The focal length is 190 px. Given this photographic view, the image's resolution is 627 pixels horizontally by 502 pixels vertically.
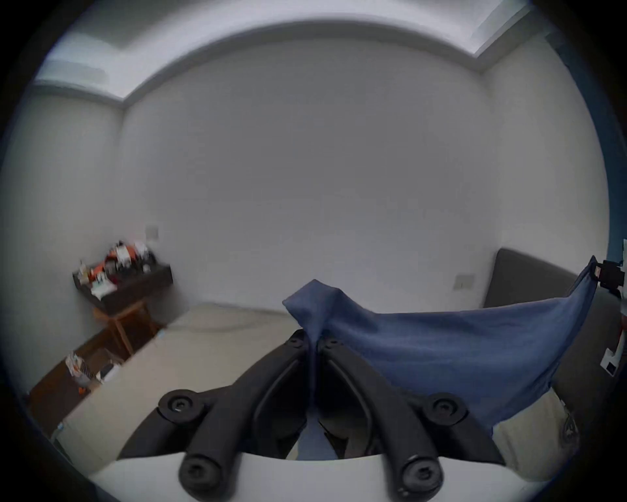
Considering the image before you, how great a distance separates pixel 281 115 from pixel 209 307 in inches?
46.75

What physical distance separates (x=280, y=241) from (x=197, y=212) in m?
0.55

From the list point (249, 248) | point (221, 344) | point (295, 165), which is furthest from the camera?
point (249, 248)

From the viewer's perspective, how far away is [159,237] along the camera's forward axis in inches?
40.99

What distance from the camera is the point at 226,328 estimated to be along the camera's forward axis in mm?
847

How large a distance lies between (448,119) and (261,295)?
1518 mm

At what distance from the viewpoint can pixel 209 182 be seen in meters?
0.91

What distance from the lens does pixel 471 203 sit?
789mm

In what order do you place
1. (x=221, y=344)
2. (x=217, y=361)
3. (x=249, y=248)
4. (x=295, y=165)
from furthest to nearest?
(x=249, y=248) > (x=295, y=165) > (x=221, y=344) > (x=217, y=361)

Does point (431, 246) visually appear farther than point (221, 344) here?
Yes

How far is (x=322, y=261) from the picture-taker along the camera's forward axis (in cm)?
96.0

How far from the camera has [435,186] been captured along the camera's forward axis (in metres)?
0.80

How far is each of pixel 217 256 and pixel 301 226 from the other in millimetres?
548

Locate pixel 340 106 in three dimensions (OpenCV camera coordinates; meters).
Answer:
(0.134, -0.746, 0.756)

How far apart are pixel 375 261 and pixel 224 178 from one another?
0.93 metres

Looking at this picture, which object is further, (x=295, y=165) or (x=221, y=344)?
(x=295, y=165)

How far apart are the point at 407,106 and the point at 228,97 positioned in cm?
102.1

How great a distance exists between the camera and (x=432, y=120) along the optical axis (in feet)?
2.33

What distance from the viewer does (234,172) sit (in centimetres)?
88.9

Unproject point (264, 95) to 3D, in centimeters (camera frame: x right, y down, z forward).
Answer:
(-27.6, -86.4, 76.8)

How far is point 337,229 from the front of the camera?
91.3 cm

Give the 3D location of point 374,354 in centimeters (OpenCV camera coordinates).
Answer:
(5.3, 9.1, 14.4)

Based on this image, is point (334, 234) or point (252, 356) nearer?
point (252, 356)
